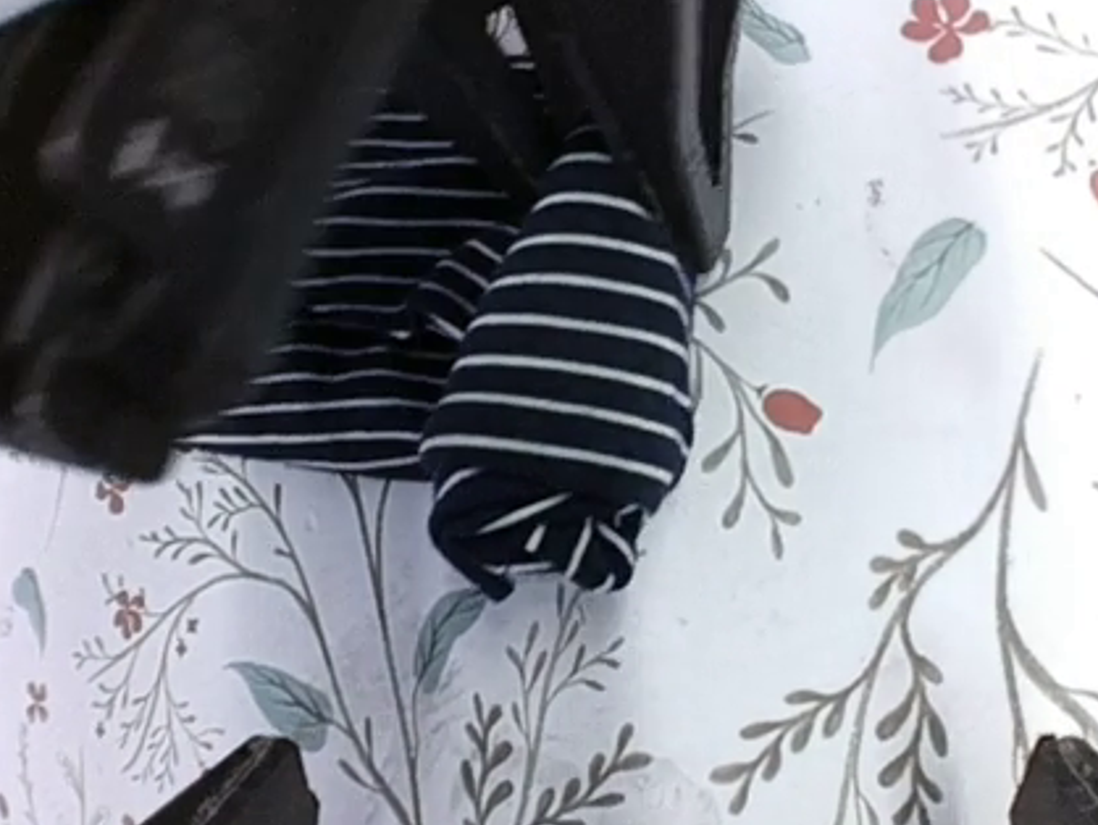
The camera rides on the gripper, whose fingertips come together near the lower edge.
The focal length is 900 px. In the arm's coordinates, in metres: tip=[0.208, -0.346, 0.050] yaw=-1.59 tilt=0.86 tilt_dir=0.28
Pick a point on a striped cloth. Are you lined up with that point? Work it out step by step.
Striped cloth: at (492, 350)
Spot straight below the gripper: (754, 759)
Offset right in the image: about -0.028 m
Offset up in the image: about 0.060 m
Image right, in the arm's axes = (cos(yaw), sin(yaw)) = (cos(-1.59), sin(-1.59)) = (-0.019, -1.000)
Image up, in the arm's axes = (-sin(yaw), cos(yaw)) = (1.000, -0.019)
Move = offset right * image right + offset up * image up = -0.028 * (-0.019, -1.000) + 0.060 * (1.000, -0.019) = (0.061, 0.027) m
Target = tip + move = (0.208, -0.346) + (0.061, 0.027) = (0.269, -0.319) m
Length of the move = sqrt(0.061^2 + 0.027^2) = 0.067 m
Lined up (within 0.02 m)? 0.067 >= 0.02, so no
